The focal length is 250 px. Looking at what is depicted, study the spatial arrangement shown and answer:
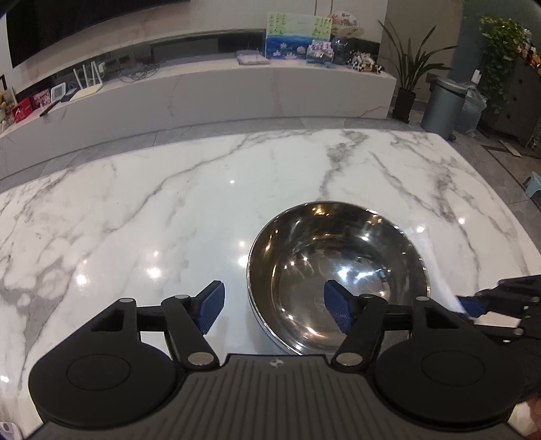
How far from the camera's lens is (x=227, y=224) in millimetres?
275

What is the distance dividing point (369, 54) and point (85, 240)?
67.20 inches

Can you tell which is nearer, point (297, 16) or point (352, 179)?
point (352, 179)

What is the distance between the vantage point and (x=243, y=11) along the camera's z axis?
3.315 ft

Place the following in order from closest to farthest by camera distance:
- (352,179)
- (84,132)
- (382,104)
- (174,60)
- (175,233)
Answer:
(175,233) → (352,179) → (84,132) → (174,60) → (382,104)

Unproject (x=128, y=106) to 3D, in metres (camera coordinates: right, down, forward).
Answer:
(-0.761, -0.616, 1.041)

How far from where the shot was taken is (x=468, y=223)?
0.301m

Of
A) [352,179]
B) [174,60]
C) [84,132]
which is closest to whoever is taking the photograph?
[352,179]

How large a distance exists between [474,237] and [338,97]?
126.6 cm

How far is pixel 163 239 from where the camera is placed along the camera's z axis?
0.254 meters

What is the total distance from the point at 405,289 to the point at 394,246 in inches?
1.33

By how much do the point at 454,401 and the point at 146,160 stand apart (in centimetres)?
42.3

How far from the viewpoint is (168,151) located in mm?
368

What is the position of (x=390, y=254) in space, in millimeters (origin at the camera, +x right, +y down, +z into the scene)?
(86, 22, 174)

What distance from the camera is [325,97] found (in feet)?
4.214

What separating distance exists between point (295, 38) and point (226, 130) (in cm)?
68.9

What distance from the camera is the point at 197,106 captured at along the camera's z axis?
1165 millimetres

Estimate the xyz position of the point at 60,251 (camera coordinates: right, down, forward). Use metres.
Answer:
(-0.268, 0.032, 0.229)

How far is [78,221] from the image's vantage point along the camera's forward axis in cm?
26.3

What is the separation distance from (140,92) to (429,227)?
1324 mm

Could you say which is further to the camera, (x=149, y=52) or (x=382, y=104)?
(x=382, y=104)

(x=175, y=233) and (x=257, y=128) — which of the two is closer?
(x=175, y=233)

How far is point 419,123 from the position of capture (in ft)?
4.999
